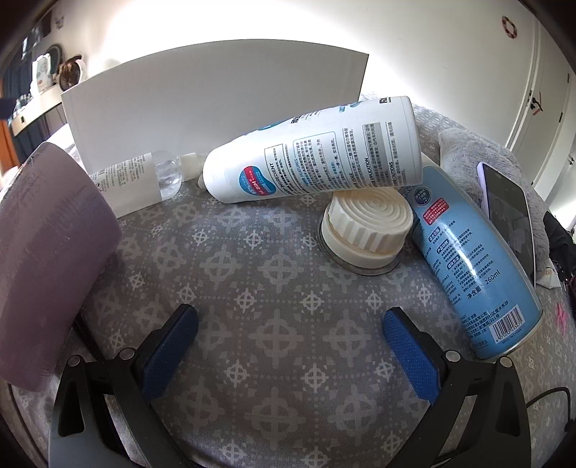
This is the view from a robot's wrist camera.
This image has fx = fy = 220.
Point to a white bottle, then give the depth in cm. Answer "none" if you can't see it.
Answer: <317, 155>, 10 centimetres
In this picture, how far from the camera is the spot at <148, 221>? (in cm) Round it. Digits only.
Answer: 15
how much behind the spot at <368, 133> is the spot at <238, 298>
(in cm) Round it. Digits only.
Answer: 4
Find the distance between the blue can and the camera. (in cm) Round it. Digits only. Answer "none" if you can't see it.
Answer: 10
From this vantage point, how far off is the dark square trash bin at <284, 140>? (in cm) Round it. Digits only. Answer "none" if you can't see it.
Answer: none
